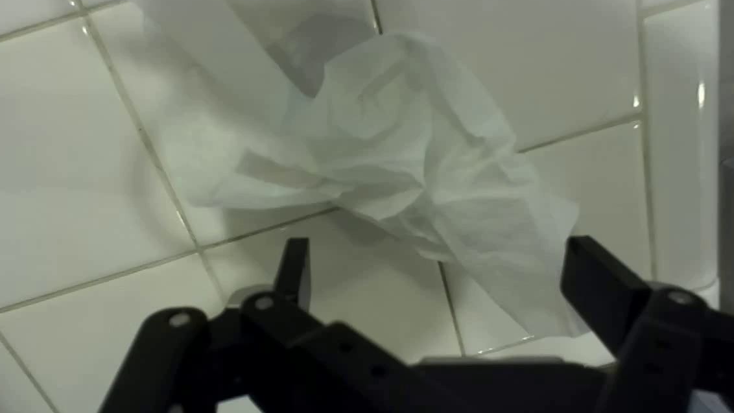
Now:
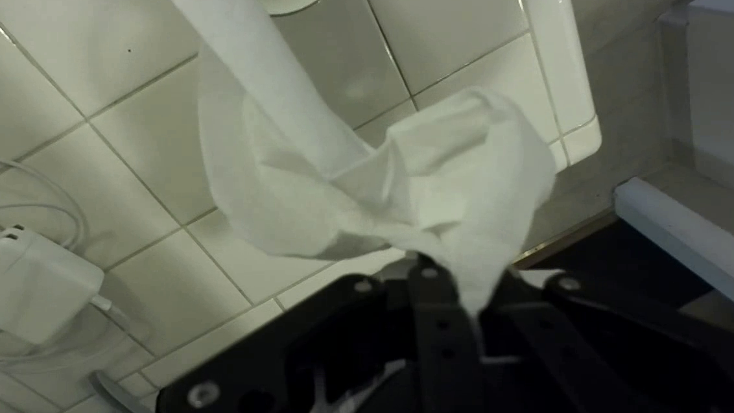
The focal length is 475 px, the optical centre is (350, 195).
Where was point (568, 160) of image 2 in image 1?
hidden
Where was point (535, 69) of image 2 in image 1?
[637, 180]
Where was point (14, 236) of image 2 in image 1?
out of view
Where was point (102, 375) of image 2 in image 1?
out of view
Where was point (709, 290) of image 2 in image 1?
out of view
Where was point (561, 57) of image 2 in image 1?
[685, 170]
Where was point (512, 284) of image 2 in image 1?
on the gripper
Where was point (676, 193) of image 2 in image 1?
hidden
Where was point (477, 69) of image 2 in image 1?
[538, 157]
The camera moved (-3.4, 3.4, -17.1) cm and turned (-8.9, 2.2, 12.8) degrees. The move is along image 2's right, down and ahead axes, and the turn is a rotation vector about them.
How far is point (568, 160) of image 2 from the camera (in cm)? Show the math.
In image 1: hidden, so can't triangulate
Depth by eye ≈ 45.9 cm
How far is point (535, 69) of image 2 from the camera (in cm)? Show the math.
In image 1: (637, 180)
Lens distortion: small
Without the rotation = (637, 180) rotated by (8.9, -2.2, -12.8) degrees = (602, 45)
Disparity in x = 602 − 535 = 67 px
Pixels from centre = 602 − 350 = 252 px
Depth = (focal length × move right − pixels from centre × move ahead) / disparity = (475 × (-3.4) − 252 × (-17.1)) / 67 = (-1615 − (-4309.2)) / 67 = 2694.2 / 67 = 40.2 cm
